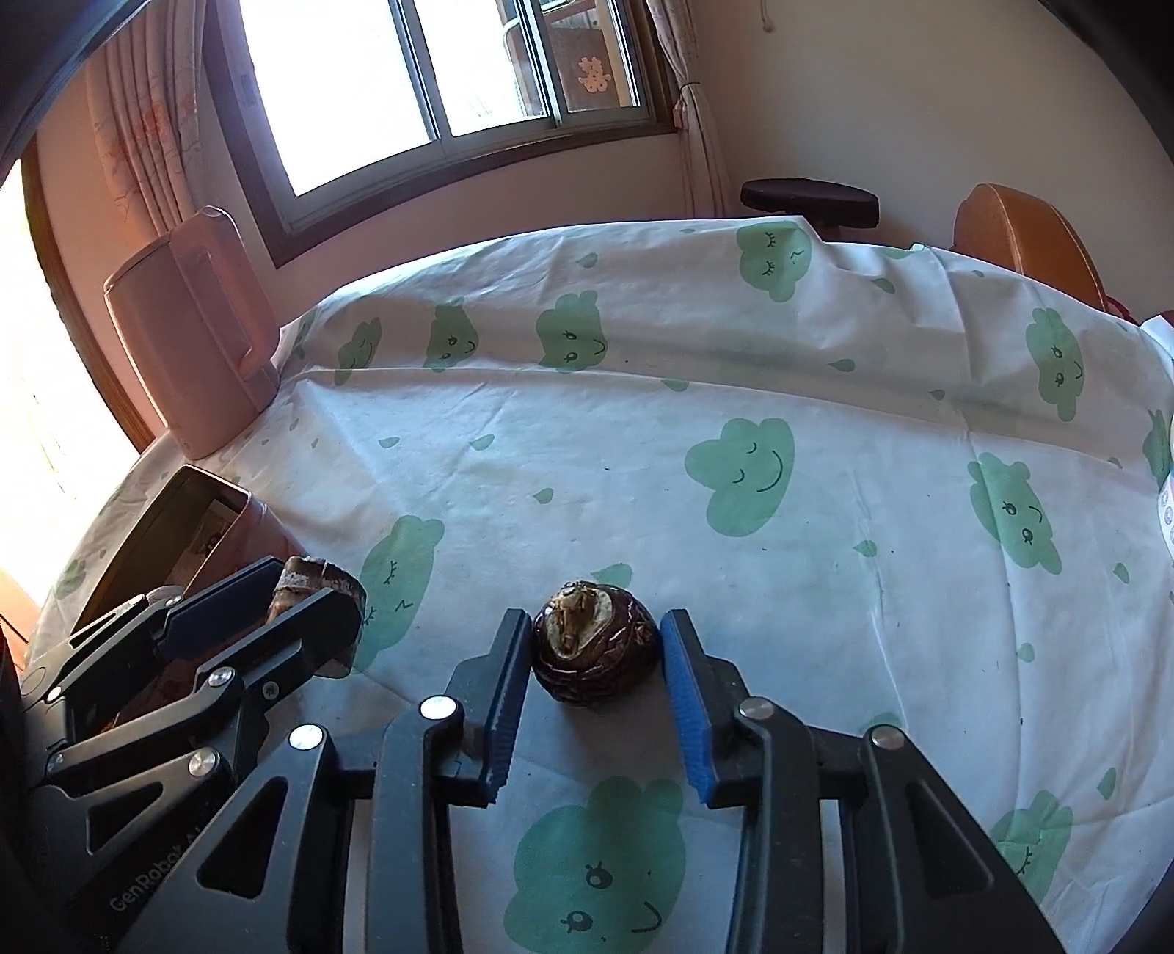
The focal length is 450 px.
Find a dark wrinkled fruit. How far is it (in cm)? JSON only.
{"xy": [596, 641], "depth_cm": 11.1}
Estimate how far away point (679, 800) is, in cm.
9.9
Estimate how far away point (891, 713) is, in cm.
9.7
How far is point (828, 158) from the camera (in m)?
1.42
